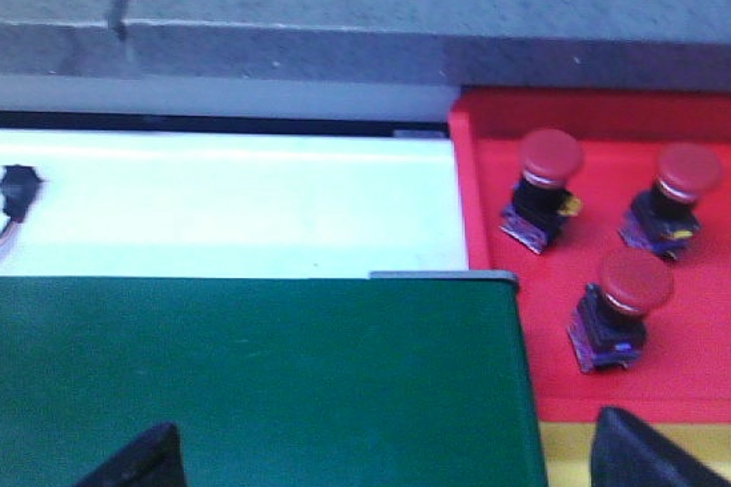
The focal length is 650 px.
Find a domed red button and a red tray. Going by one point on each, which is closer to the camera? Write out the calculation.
Domed red button: pixel (635, 281), depth ≈ 33.3 cm
Red tray: pixel (727, 351), depth ≈ 40.0 cm
Comparison: 33.3 < 40.0
Closer to the camera: domed red button
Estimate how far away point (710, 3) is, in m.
0.441
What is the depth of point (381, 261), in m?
0.433
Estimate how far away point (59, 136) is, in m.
0.482
